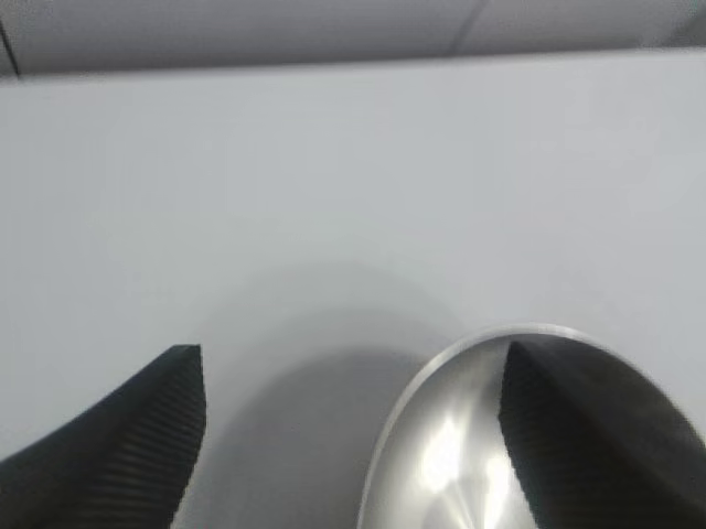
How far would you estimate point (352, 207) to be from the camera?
0.43 meters

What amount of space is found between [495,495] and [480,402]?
5.7 centimetres

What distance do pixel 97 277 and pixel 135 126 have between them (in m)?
0.11

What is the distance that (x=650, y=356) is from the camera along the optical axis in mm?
452

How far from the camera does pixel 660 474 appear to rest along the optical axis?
2.77 inches

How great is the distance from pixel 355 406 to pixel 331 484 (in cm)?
5.1

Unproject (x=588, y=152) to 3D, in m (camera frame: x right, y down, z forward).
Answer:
(0.216, -0.089, 0.528)

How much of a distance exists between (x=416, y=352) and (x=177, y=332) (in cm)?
16.3

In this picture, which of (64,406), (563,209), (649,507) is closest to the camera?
(649,507)

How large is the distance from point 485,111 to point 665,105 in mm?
221

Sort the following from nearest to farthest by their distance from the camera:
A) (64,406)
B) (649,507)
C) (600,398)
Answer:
(649,507)
(600,398)
(64,406)

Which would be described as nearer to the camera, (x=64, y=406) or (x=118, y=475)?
(x=118, y=475)

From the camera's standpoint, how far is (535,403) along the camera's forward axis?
0.338 feet

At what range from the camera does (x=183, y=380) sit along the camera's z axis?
10.7 centimetres

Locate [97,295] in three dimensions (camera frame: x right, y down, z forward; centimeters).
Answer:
(-15.9, 3.0, 34.7)

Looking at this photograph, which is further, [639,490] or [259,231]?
[259,231]

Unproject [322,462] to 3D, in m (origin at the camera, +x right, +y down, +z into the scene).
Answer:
(-0.021, 0.133, 0.350)

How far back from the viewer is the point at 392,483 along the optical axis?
32.6cm

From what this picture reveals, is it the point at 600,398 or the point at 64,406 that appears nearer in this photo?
the point at 600,398

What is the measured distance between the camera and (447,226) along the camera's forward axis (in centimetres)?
44.8

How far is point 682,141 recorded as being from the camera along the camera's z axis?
1.885 ft

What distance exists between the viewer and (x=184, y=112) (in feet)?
1.36

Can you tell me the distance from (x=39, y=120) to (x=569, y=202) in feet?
1.38
